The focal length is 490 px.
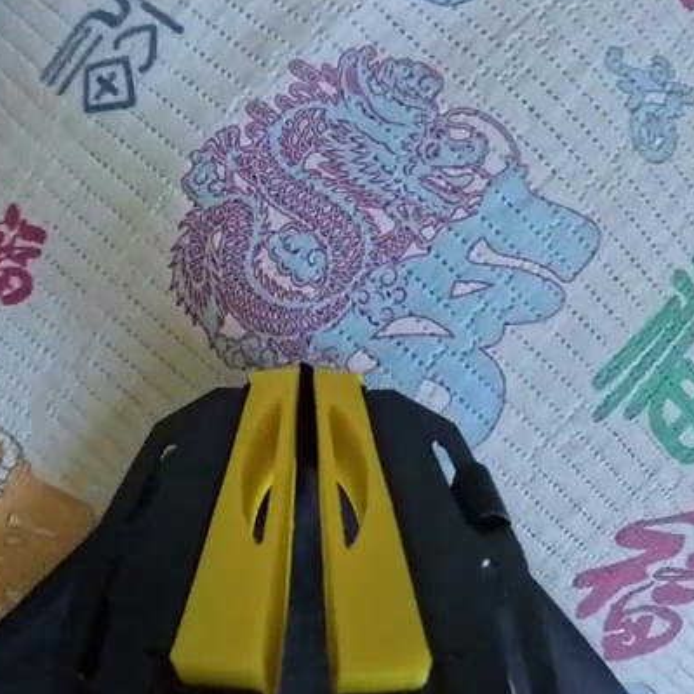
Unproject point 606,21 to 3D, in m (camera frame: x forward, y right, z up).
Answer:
(0.196, 0.131, 0.162)

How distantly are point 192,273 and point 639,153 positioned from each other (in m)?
0.224

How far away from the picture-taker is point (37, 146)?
8.05 inches

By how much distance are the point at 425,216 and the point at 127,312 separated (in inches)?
5.77

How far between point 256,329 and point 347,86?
0.118 meters

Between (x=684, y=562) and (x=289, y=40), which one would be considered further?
(x=684, y=562)

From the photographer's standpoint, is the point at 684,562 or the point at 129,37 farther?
the point at 684,562

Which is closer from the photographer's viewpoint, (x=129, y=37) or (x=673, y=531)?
(x=129, y=37)

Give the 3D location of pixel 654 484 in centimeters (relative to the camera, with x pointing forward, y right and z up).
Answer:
(23.5, 17.2, -7.2)

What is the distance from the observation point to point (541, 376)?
22.7 centimetres

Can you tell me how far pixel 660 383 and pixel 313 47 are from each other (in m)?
0.234

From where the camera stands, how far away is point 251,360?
22.0 cm

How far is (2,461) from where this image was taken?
0.775 ft

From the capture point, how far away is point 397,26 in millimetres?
197

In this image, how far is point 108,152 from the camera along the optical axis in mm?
206

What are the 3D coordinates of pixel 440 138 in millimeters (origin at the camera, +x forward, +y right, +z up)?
(208, 43, 93)

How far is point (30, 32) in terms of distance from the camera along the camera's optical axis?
0.192m

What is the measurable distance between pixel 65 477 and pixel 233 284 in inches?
5.78

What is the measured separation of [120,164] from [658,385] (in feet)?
0.946

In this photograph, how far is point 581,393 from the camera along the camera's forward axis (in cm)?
22.8

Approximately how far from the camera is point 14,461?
0.236 metres
